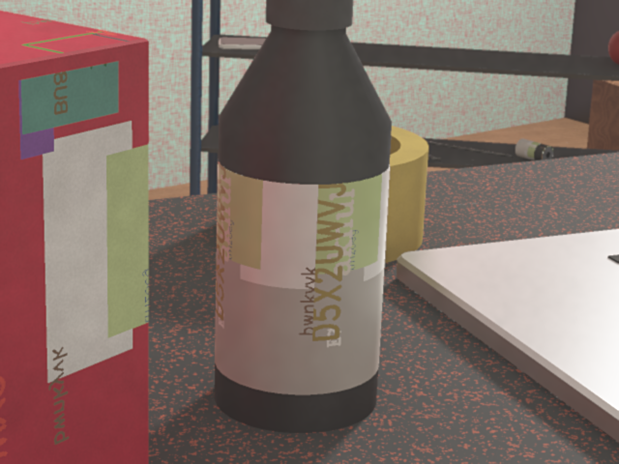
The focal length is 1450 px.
- between the surface at (x=474, y=386) and the surface at (x=158, y=134) which is further from camera
Return JSON.
- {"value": "surface at (x=158, y=134)"}
- How far away does the bottle at (x=301, y=228) sit from the point where this was shot, in millimetres? Return JSON.
- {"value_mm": 489}
- What's the camera's distance to the surface at (x=243, y=183), in millimetres? Return JSON.
- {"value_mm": 492}
- distance from camera to the surface at (x=256, y=172), in millimetres? Return JSON.
- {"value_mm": 488}
- Can you tell how far the surface at (x=504, y=402) is from the camera, in millimetres? Return JSON.
- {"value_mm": 544}
- Need depth of the surface at (x=273, y=166) from the camera. Give it in millimetres. Return JSON.
- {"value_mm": 484}
